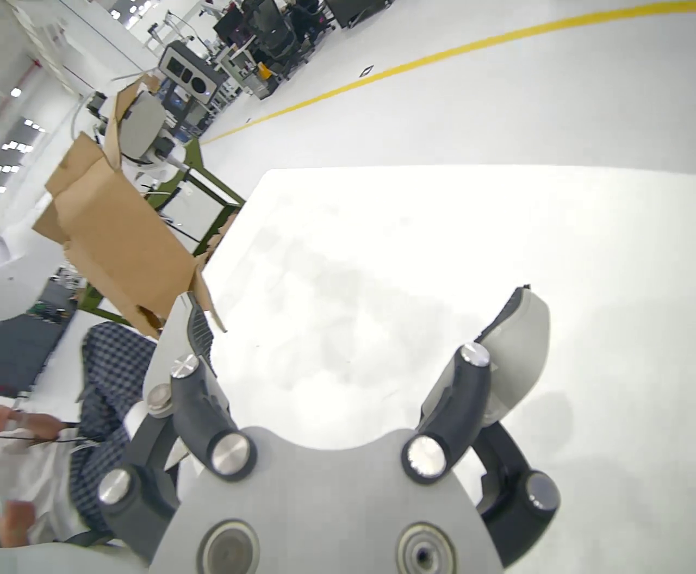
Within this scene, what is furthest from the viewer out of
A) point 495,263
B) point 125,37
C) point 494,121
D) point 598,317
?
point 125,37

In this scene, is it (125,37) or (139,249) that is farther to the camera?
(125,37)

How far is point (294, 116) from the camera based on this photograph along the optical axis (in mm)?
2542

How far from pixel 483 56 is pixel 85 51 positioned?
4.783 metres

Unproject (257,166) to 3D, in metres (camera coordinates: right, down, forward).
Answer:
(-0.790, -1.033, 2.455)

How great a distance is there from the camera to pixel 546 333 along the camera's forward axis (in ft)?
0.237

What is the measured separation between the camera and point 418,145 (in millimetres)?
1316

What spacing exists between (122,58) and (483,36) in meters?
4.507

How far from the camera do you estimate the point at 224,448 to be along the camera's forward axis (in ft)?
0.181

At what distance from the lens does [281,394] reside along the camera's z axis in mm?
360

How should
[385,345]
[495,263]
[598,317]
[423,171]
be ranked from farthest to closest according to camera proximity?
[423,171] > [385,345] > [495,263] > [598,317]

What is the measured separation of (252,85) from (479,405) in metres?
3.974

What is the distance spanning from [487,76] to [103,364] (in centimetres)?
188.9

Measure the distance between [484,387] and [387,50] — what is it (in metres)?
2.715

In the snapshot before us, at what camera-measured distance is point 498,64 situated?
121.3 centimetres

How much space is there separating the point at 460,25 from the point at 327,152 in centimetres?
120.5

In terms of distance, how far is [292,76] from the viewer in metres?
3.291

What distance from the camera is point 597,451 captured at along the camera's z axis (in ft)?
0.514

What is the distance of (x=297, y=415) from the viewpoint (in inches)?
12.99

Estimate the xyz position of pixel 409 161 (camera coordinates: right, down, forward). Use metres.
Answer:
(0.352, -0.576, 1.304)

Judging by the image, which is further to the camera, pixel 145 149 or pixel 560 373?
pixel 145 149

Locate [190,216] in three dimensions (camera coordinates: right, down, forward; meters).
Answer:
(-0.652, -0.256, 1.116)

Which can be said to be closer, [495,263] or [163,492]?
[163,492]
